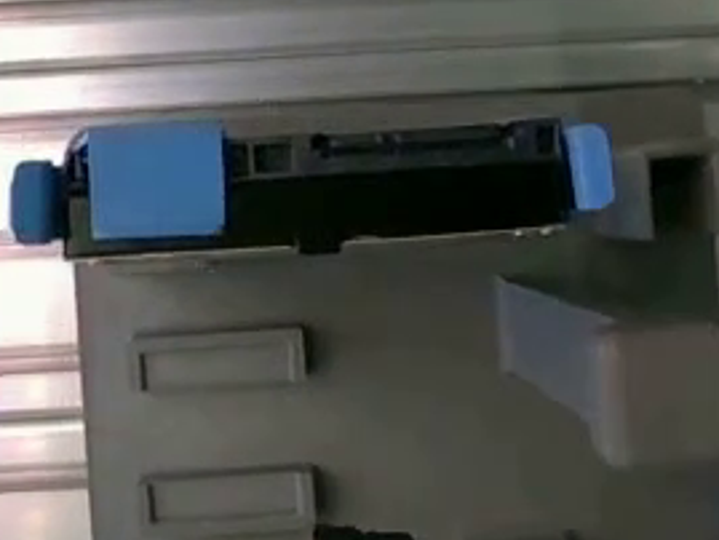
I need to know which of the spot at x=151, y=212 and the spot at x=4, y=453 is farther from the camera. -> The spot at x=4, y=453
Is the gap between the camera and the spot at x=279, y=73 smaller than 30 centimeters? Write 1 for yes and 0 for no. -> 0
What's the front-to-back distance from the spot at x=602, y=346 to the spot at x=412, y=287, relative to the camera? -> 13.2 centimeters
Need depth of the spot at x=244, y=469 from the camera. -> 35.9 centimeters
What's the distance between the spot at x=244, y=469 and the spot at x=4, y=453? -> 8.2 centimeters
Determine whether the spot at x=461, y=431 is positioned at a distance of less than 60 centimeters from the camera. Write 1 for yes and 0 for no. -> 1
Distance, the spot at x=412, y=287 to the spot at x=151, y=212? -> 17.1 centimeters
